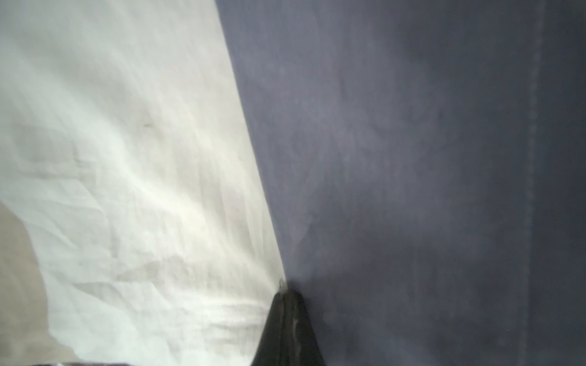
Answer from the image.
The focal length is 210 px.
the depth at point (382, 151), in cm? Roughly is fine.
Point (382, 151) sits about 7 centimeters away.
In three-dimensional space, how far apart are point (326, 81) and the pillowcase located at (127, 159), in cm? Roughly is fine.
Best guess: 9 centimeters.
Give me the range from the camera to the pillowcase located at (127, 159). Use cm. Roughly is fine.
About 9 centimeters.
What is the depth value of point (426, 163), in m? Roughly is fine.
I'd say 0.07 meters.
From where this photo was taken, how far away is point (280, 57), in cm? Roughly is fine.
About 7 centimeters from the camera.
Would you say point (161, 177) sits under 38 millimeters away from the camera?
no
